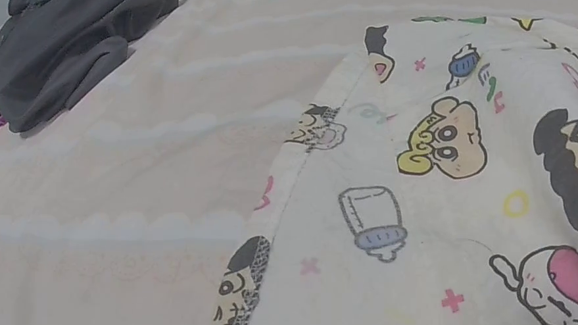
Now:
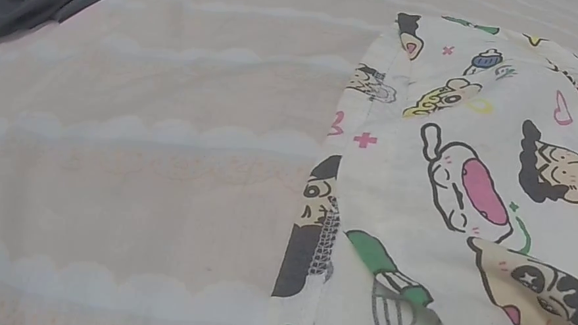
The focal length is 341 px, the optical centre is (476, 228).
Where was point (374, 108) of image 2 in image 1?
[310, 161]
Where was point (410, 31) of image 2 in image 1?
[377, 48]
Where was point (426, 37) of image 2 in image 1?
[396, 51]
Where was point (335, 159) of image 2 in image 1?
[254, 241]
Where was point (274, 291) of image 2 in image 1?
out of view
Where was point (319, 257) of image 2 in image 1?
out of view
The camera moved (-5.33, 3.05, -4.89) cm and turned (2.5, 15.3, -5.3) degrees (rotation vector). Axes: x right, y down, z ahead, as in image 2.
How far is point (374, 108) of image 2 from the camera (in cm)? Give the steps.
Match in image 1: (310, 161)
Lens distortion: too large to triangulate
Estimated depth ≈ 16.8 cm
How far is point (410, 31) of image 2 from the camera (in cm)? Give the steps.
Match in image 1: (377, 48)
Lens distortion: too large to triangulate
Estimated depth ≈ 21.9 cm
